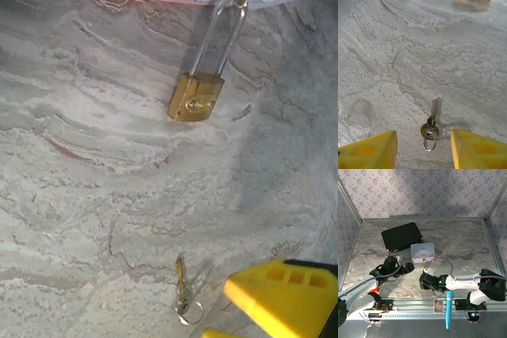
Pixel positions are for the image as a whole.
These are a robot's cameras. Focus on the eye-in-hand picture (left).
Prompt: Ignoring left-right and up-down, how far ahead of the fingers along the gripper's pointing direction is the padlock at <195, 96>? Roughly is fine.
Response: Approximately 5 inches.

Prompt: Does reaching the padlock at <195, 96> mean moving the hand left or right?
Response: Right.

